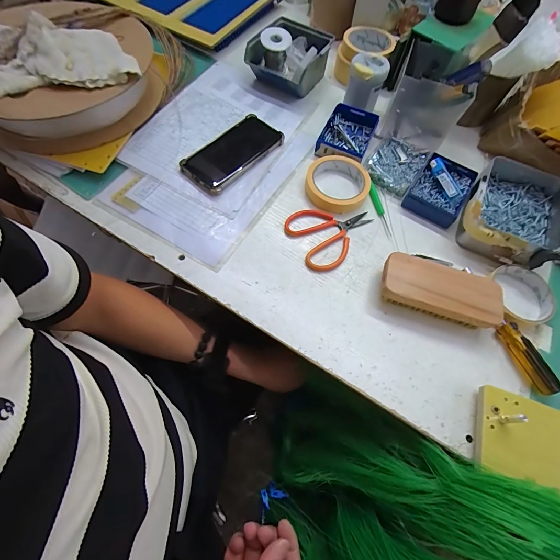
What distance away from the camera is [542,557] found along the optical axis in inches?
9.67

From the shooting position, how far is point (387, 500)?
33.5 centimetres

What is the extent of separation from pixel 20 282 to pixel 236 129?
0.412 metres

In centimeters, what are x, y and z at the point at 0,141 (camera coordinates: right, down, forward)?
(-43.3, -21.5, 47.3)

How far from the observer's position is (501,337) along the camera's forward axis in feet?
1.251

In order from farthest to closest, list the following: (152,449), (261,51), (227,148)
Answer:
(261,51), (227,148), (152,449)

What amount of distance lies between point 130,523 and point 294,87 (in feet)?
2.099

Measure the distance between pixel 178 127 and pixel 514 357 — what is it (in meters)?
0.592

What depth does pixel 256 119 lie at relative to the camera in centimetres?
53.1

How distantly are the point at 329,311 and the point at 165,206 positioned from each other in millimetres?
283

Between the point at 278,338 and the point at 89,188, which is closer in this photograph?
the point at 278,338

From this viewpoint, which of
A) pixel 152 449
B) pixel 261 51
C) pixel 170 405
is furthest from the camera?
pixel 261 51

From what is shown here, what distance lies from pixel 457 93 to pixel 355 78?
16.3 cm

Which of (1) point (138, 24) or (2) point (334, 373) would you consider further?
(1) point (138, 24)

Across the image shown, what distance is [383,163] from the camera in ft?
1.619

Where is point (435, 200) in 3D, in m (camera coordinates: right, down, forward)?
(0.242, -0.124, 0.474)

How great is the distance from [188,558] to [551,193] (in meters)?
0.689

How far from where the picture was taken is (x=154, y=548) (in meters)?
0.277

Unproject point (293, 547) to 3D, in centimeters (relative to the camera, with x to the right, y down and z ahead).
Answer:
(1.4, 27.9, 31.8)

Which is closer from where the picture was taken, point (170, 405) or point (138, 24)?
point (170, 405)

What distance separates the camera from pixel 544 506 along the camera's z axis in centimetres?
26.1

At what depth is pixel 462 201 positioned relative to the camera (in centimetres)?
46.2

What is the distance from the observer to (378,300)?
394mm
